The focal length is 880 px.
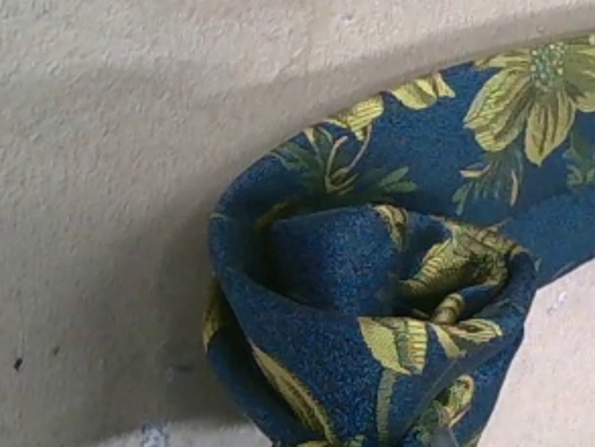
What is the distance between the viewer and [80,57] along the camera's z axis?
0.458 ft

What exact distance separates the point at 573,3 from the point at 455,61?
0.039 meters

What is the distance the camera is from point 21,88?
0.136m

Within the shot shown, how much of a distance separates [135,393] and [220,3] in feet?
0.222

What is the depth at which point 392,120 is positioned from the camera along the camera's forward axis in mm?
166

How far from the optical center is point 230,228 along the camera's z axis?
0.475 feet

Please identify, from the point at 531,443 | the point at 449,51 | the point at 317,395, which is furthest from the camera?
the point at 531,443

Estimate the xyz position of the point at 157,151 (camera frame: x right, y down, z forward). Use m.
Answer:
(-0.022, -0.012, 0.149)

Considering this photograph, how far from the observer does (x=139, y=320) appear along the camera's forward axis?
15.2cm

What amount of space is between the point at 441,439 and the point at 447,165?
0.063 m

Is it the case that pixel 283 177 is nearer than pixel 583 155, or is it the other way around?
pixel 283 177

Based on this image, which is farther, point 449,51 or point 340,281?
point 449,51

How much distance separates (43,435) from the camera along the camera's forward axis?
0.147 meters

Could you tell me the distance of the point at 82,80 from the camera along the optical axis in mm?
140

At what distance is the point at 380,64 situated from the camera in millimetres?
170

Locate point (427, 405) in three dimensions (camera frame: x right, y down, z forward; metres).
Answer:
(0.018, 0.025, 0.119)

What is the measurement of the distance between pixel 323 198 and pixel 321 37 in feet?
0.095

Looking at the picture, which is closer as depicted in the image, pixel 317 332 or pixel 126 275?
pixel 317 332

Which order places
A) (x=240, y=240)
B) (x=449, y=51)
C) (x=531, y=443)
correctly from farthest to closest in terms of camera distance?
1. (x=531, y=443)
2. (x=449, y=51)
3. (x=240, y=240)

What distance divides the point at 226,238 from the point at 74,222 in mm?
24

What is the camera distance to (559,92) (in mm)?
185

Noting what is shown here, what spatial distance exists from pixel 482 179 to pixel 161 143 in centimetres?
6.6

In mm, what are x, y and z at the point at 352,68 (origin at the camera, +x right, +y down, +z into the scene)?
(11, -29, 167)
